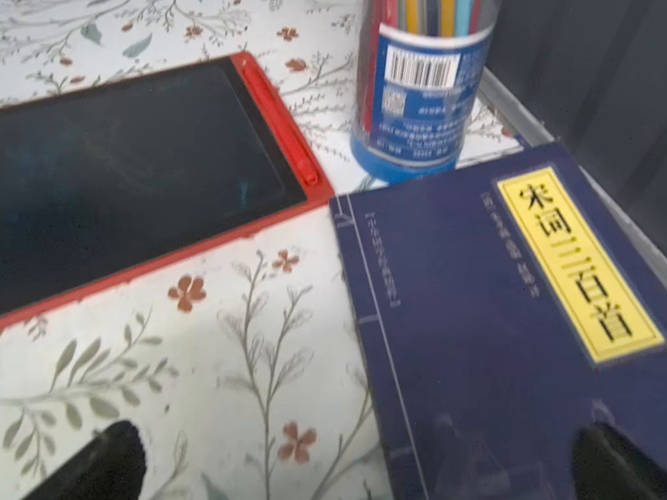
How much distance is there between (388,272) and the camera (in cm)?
20.2

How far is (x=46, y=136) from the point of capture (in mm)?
248

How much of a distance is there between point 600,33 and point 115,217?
0.993 ft

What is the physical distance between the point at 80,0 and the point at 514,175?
34.4cm

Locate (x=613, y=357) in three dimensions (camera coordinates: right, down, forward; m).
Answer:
(0.110, 0.039, 0.171)

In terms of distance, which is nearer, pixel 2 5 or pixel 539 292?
pixel 539 292

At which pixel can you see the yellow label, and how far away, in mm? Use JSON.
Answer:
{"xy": [596, 290], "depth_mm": 186}

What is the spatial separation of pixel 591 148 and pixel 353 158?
0.177 m

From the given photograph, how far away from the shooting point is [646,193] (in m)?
0.267

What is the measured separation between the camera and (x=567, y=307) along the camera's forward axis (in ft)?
0.602

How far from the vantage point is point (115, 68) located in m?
0.291

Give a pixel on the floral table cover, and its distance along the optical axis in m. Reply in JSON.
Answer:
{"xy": [230, 355], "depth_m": 0.189}

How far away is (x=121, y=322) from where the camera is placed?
0.642 feet

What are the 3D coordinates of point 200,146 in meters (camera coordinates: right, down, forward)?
(-0.074, -0.055, 0.248)

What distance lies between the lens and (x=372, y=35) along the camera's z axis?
188mm

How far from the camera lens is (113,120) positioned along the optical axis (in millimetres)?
258

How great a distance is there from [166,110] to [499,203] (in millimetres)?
197

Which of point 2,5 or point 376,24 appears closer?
point 376,24
